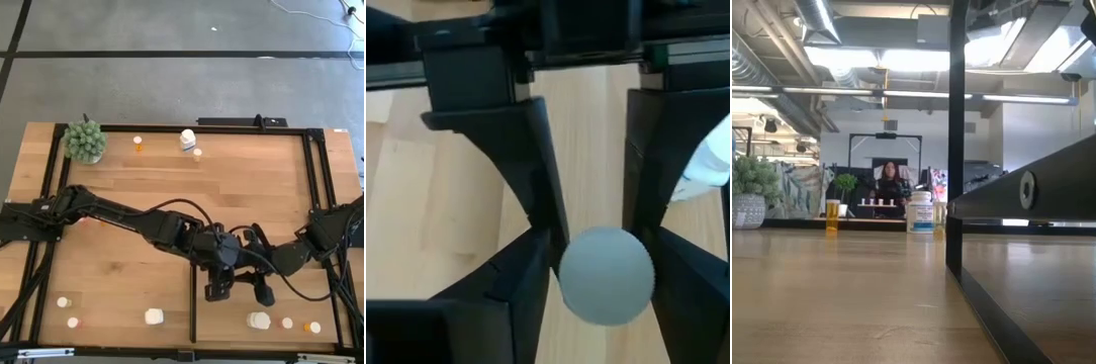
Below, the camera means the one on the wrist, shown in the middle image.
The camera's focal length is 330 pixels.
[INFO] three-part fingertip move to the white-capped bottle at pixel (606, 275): 3 mm to the right, 5 mm down, 12 mm back
